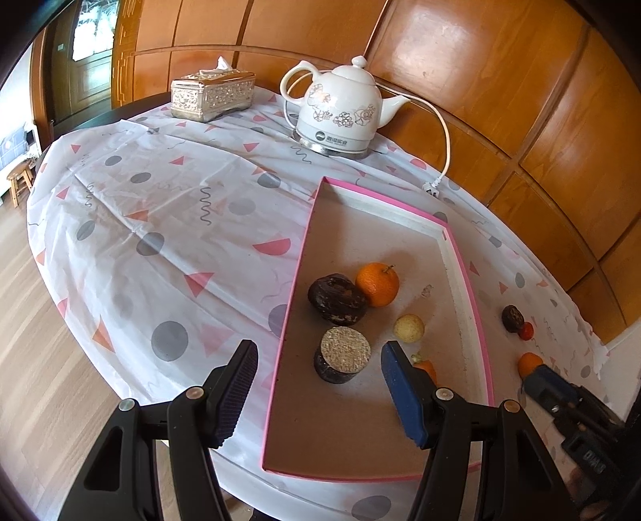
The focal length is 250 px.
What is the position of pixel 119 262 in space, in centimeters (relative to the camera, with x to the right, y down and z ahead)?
(-18.3, -1.6, 17.1)

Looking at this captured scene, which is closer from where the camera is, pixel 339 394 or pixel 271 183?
pixel 339 394

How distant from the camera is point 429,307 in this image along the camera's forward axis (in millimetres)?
241

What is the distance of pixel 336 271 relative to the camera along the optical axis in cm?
23.3

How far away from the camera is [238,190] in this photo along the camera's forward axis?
0.273 metres

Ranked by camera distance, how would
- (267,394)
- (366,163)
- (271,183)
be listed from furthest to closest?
(366,163) → (271,183) → (267,394)

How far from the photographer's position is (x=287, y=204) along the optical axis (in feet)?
0.917

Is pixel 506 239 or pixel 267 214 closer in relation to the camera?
pixel 267 214

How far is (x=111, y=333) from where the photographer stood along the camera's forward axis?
0.147m

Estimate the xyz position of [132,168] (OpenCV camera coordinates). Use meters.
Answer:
(-0.273, -0.163, 0.256)

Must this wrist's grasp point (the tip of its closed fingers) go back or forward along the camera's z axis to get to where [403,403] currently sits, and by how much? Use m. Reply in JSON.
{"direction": "back", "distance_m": 0.051}

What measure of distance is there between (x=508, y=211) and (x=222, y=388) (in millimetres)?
616

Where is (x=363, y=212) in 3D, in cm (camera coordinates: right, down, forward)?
(5.8, -8.5, 30.4)

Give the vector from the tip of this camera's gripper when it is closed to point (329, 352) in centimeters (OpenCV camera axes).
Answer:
(0.8, 1.3, 2.5)

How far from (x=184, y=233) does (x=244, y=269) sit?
76 mm

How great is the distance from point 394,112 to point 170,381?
0.504 metres

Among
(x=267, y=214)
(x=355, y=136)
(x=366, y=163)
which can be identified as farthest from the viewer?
(x=366, y=163)

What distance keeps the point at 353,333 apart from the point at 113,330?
0.638 ft

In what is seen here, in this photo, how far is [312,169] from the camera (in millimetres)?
334

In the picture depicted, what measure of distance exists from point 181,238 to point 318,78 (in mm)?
359

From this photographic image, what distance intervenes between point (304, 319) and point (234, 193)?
178 millimetres

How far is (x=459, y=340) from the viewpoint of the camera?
0.224 meters

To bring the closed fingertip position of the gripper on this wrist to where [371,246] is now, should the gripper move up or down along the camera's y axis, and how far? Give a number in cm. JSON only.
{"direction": "up", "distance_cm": 7.1}

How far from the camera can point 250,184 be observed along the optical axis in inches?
11.25

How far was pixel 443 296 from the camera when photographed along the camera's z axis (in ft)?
0.839

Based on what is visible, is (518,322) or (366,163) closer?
(518,322)

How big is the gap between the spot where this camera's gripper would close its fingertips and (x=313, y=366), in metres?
0.051
